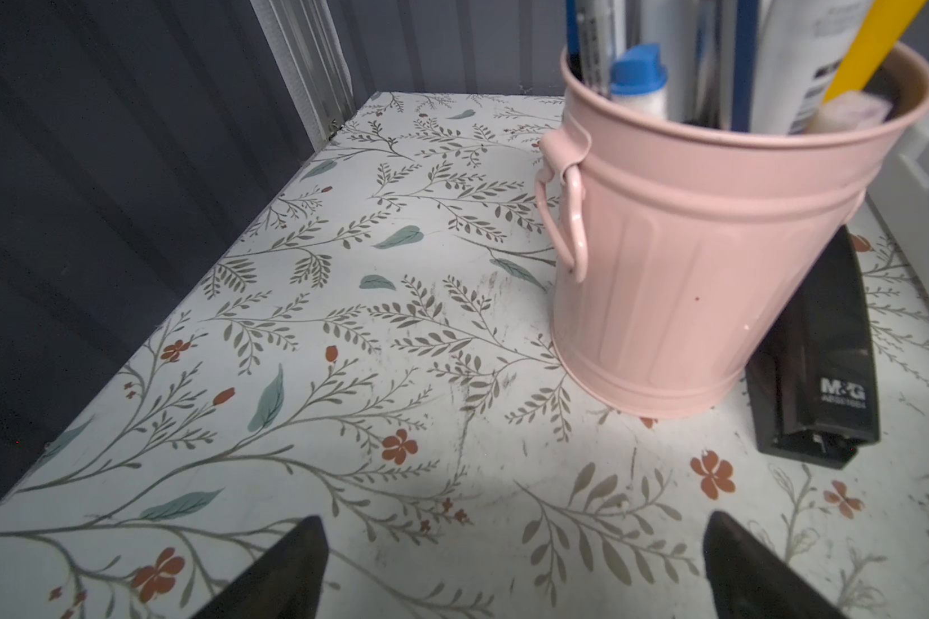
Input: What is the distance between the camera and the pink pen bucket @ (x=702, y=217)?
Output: The depth is 9.3 centimeters.
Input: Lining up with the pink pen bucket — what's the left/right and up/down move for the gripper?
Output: Shift it 4.7 centimeters to the right and 6.6 centimeters up.
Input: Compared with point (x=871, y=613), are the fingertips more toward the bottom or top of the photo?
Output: The fingertips are closer to the top edge than point (x=871, y=613).
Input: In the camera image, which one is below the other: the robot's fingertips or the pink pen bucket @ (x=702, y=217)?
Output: In the camera image, the robot's fingertips are below the pink pen bucket @ (x=702, y=217).
